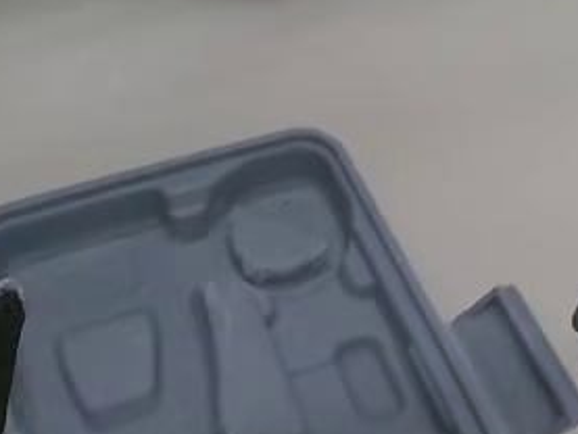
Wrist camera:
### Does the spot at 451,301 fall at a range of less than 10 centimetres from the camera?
No.

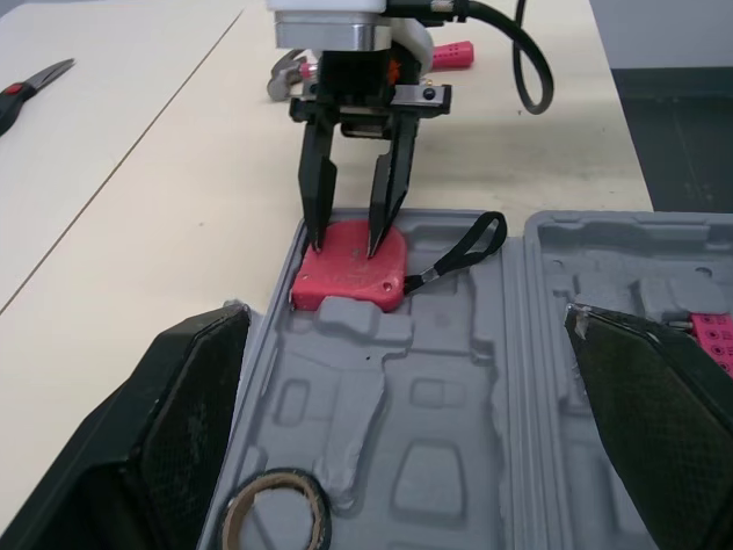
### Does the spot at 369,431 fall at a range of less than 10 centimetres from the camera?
No.

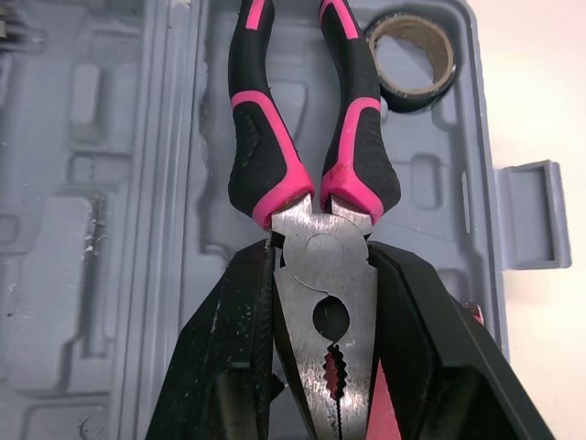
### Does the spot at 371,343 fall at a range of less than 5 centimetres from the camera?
No.

